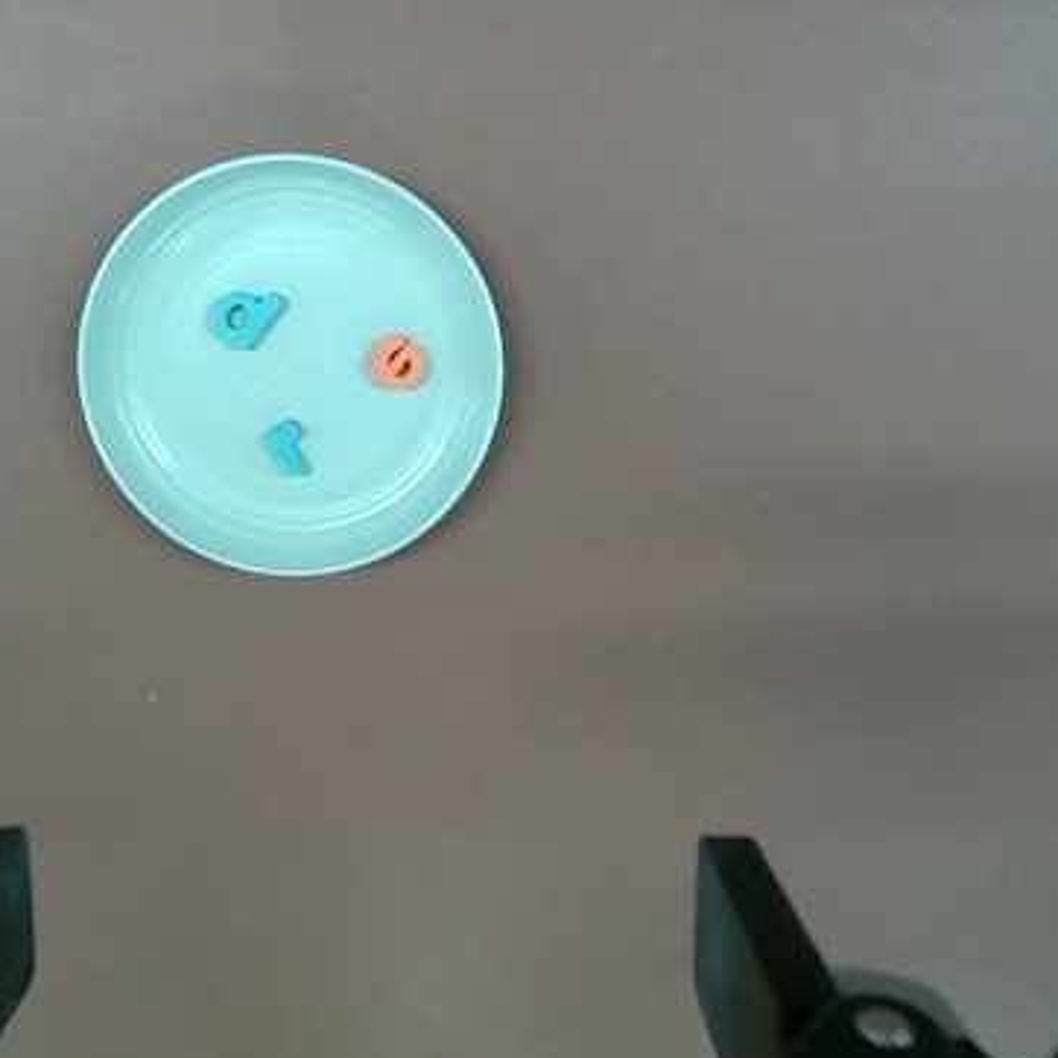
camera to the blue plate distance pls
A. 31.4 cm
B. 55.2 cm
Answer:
B.
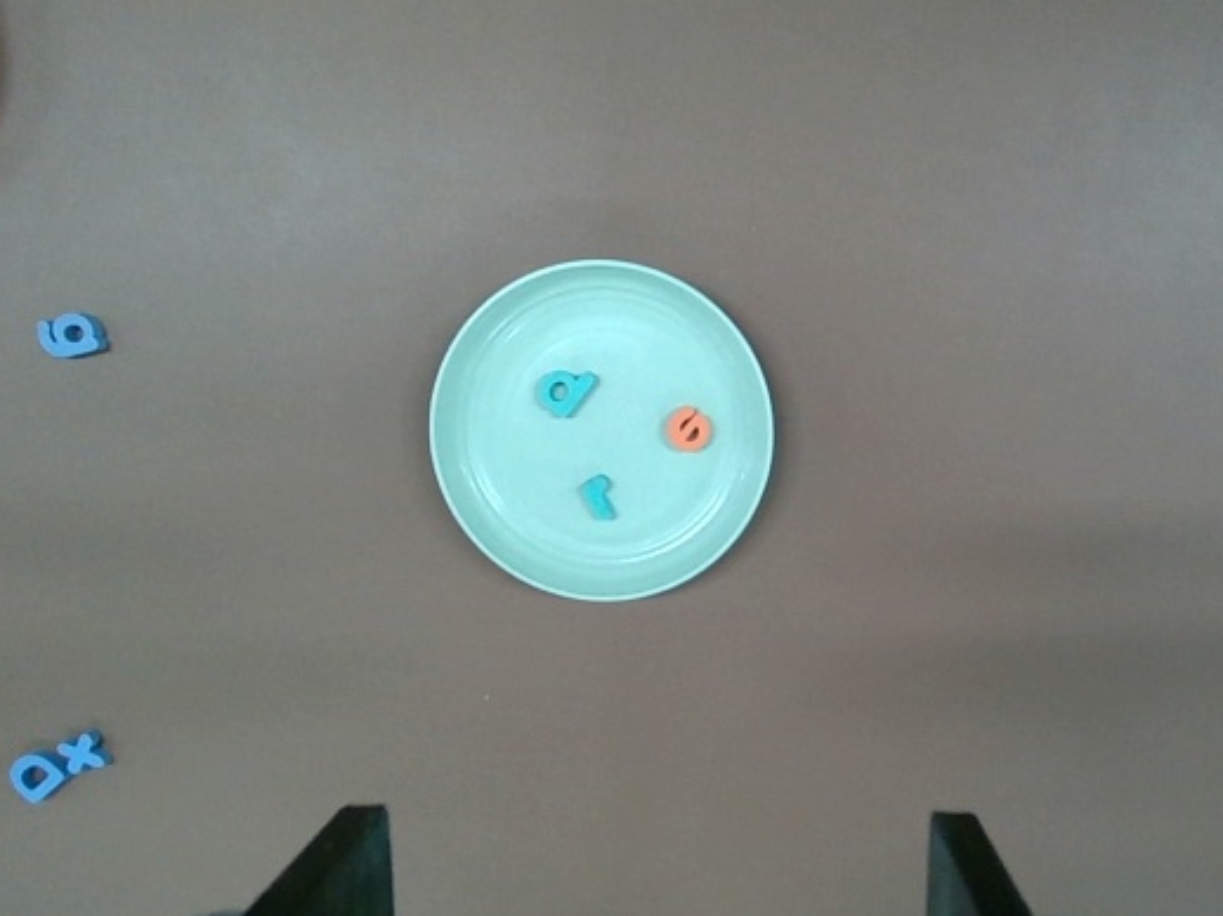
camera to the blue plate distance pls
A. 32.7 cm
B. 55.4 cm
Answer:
B.
